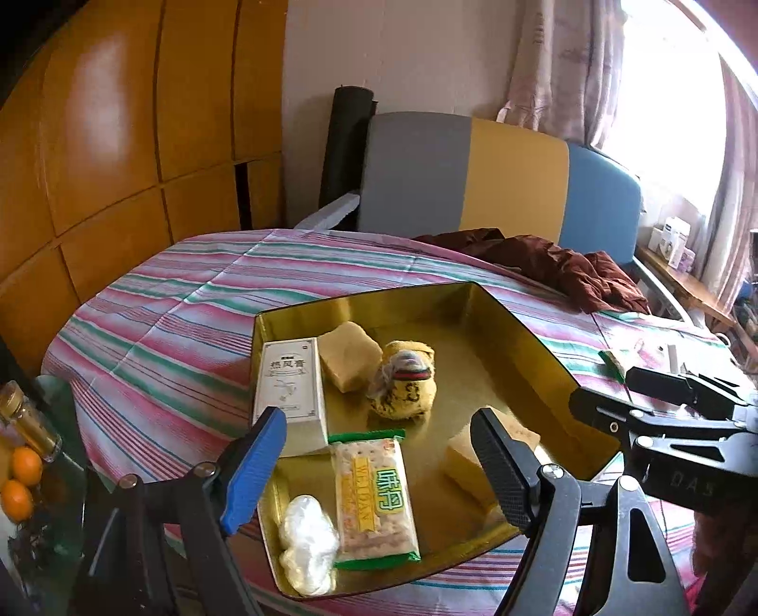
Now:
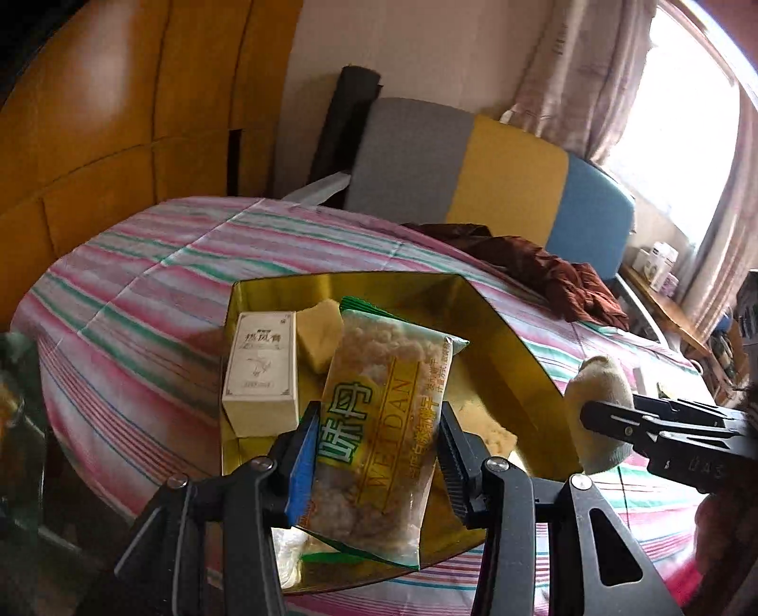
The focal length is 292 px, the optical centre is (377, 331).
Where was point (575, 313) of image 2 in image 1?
[593, 304]
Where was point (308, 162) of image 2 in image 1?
[316, 186]
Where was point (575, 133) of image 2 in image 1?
[571, 121]
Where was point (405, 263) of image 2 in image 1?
[421, 277]
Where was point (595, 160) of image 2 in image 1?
[594, 144]
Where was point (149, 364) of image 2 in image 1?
[181, 397]
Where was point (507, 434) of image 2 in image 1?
[530, 434]
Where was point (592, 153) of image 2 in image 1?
[590, 138]
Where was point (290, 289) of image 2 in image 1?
[311, 315]
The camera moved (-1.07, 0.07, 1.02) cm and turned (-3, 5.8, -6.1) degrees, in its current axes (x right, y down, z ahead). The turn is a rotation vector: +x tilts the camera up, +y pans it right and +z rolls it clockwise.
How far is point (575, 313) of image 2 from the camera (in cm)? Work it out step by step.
In image 1: (593, 304)
Lens distortion: too large to triangulate
Estimated depth ≈ 40.8 cm
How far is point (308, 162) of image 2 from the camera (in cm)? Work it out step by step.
In image 1: (316, 186)
Lens distortion: too large to triangulate
Estimated depth ≈ 121.6 cm
